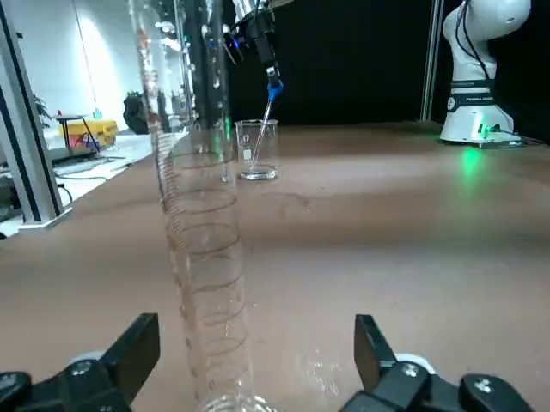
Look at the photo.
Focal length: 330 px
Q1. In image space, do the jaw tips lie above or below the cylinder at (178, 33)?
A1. In the image, the jaw tips are below the cylinder at (178, 33).

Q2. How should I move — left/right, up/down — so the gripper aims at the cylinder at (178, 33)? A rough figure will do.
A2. You point straight at the cylinder at (178, 33) after moving 0.02 metres left and 0.11 metres up.

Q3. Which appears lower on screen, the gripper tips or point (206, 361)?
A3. Point (206, 361) is lower in the image.

